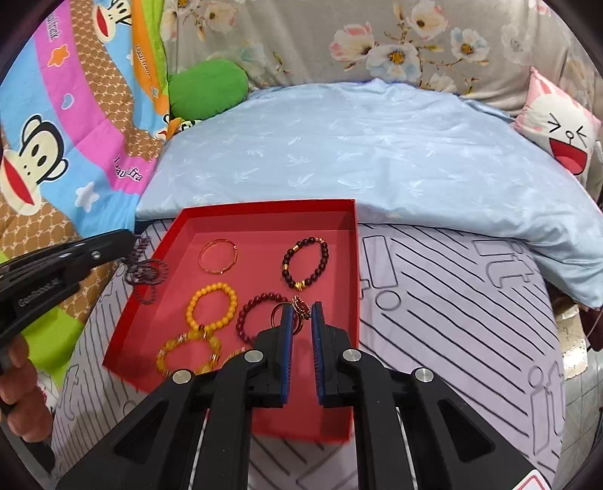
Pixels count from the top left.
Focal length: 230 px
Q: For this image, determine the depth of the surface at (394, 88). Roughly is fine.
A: ~66 centimeters
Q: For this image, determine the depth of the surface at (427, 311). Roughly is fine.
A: ~21 centimeters
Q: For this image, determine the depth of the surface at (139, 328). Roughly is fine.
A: ~22 centimeters
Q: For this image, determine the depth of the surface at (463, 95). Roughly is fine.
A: ~63 centimeters
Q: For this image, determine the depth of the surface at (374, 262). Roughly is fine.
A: ~26 centimeters
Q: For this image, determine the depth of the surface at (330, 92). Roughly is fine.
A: ~70 centimeters
